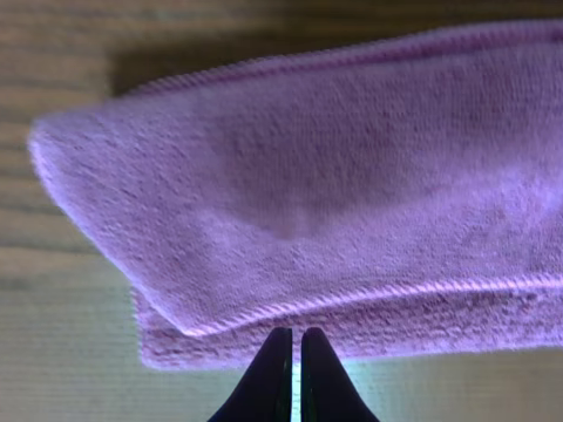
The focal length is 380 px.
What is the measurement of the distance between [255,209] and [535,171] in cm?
7.9

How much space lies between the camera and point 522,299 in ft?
0.408

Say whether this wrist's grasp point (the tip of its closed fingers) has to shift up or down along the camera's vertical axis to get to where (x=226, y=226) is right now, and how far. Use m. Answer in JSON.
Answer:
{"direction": "up", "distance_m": 0.029}

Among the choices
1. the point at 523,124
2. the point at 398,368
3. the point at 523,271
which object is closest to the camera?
the point at 523,124

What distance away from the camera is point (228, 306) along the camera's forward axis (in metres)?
0.119

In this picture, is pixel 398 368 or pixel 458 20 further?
pixel 398 368

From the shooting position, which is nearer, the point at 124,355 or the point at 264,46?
the point at 264,46

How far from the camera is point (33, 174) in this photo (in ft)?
0.455

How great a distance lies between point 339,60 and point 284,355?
0.078 meters

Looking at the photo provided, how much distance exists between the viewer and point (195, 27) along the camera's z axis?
0.395 feet

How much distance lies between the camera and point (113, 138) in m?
0.099

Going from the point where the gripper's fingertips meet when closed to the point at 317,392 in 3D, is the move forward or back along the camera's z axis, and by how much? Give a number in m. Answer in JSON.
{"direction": "back", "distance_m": 0.033}

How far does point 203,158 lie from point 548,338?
0.129m

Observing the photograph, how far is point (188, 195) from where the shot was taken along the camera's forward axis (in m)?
0.105

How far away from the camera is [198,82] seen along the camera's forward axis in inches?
4.19

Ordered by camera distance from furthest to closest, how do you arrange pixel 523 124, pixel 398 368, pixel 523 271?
pixel 398 368 > pixel 523 271 > pixel 523 124

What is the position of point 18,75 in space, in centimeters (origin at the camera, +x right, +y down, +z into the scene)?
(-8.7, -4.5, 12.8)

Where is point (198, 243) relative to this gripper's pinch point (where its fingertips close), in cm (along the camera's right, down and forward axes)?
(-2.6, -2.5, 1.5)

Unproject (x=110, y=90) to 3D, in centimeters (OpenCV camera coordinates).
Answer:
(-5.7, -4.0, 12.8)

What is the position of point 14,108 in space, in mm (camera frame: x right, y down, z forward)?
(-91, -35, 131)

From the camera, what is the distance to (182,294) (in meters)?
0.114

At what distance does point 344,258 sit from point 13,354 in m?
0.151

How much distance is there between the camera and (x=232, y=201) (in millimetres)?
108

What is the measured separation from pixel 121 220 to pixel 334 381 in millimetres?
71

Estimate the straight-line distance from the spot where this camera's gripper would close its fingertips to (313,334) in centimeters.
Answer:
1.1

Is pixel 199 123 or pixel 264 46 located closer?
pixel 199 123

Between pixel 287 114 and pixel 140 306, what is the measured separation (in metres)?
0.083
